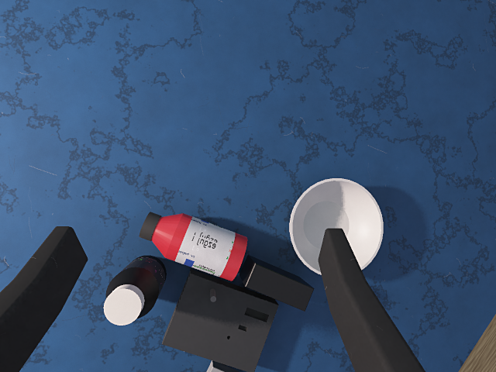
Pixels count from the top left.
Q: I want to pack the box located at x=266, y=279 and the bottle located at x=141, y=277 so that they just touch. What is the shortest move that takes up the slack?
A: Approx. 0.087 meters
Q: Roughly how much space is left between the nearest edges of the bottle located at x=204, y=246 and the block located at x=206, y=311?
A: Approx. 0.009 meters
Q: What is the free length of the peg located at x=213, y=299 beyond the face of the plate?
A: Approx. 0.028 meters
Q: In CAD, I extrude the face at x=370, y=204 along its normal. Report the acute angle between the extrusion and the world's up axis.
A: Approx. 69 degrees
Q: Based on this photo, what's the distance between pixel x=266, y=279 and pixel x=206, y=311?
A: Approx. 0.081 meters
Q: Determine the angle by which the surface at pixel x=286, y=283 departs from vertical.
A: Approx. 90 degrees
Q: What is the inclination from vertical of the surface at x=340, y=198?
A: Approx. 52 degrees
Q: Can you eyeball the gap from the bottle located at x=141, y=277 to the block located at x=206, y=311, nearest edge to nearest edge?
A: Approx. 0.023 meters
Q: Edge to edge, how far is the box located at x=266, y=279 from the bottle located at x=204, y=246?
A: Approx. 0.012 meters
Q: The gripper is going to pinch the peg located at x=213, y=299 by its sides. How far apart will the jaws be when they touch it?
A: Approx. 0.006 meters
